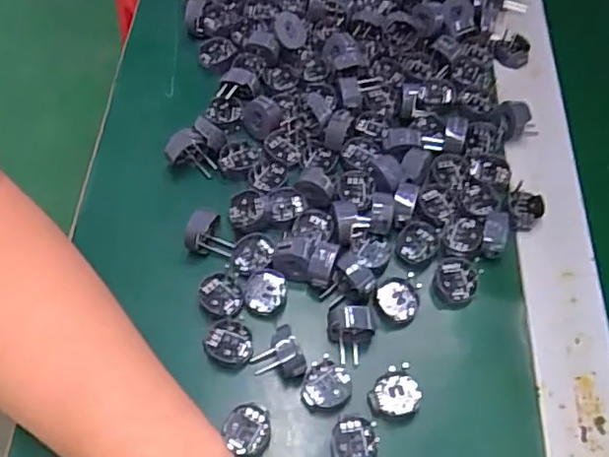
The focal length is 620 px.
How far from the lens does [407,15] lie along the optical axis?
47.2 cm

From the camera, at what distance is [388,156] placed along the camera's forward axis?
41.5 centimetres

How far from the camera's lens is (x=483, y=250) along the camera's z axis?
15.49 inches

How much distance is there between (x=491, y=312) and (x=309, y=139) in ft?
0.556

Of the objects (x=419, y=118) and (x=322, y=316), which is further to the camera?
(x=419, y=118)

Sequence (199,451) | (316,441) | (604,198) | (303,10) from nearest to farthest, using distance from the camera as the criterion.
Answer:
1. (199,451)
2. (316,441)
3. (303,10)
4. (604,198)

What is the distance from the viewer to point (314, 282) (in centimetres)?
38.3

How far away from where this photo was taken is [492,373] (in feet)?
1.193

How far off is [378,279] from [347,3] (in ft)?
0.766

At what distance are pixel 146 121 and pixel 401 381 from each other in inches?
10.89

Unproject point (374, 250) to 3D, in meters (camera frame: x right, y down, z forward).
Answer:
(0.045, 0.014, 0.398)

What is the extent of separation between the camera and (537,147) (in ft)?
1.479

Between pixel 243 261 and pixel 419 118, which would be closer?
pixel 243 261

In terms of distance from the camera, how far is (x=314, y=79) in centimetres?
47.0

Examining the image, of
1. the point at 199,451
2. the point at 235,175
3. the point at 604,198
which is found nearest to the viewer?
the point at 199,451

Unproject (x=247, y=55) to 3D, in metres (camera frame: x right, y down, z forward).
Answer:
(-0.043, -0.133, 0.474)

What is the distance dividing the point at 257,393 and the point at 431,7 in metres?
0.321

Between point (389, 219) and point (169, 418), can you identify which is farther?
point (389, 219)

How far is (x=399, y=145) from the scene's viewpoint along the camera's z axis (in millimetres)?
420

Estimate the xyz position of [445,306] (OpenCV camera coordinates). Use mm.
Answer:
(88, 49, 386)

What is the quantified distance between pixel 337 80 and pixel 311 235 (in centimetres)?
13.1

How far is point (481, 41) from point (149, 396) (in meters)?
0.361

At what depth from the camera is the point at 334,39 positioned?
1.570ft
